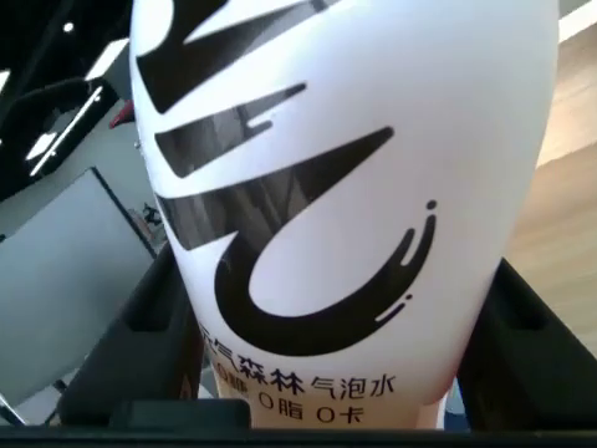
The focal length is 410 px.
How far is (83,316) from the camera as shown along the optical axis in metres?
0.791

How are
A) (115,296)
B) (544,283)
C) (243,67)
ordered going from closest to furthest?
(243,67)
(544,283)
(115,296)

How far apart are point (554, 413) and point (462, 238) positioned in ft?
0.101

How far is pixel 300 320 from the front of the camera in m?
0.069

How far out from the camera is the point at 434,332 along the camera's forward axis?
7.4 cm

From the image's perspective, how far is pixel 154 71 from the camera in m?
0.060

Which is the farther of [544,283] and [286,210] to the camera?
[544,283]

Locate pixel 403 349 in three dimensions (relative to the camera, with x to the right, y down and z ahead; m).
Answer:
(0.019, 0.023, 0.074)

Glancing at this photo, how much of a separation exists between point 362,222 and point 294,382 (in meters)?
0.035

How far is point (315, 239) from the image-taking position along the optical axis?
62 millimetres

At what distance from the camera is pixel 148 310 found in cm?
8.5

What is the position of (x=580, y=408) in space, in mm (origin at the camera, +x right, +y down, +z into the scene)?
(45, 29, 65)

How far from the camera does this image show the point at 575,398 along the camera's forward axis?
6.7cm

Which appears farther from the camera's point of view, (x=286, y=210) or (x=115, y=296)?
(x=115, y=296)

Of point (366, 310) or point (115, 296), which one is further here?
point (115, 296)

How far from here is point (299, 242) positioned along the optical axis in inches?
2.46

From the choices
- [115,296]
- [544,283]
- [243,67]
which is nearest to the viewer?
[243,67]

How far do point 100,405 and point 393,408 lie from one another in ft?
0.178

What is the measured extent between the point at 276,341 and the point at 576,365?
0.053 m

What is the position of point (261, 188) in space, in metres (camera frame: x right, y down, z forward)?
(-0.006, -0.005, 0.060)

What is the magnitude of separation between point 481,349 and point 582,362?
0.017 m

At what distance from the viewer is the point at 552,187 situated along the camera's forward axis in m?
0.497
